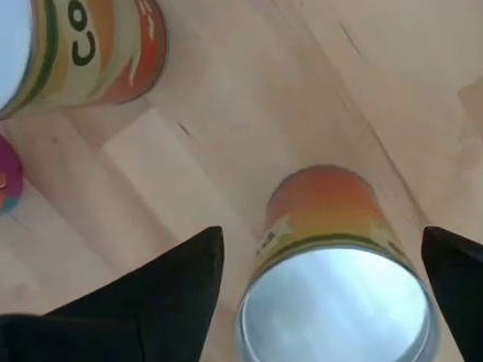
1. What sign is the corn can at pixel (43, 33)'s horizontal offset from centre if leftward counts as positive, negative or positive?
Positive.
2. Ignoring the half of the frame that the corn can at pixel (43, 33) is missing from, which half remains to look at, right or left?
Left.
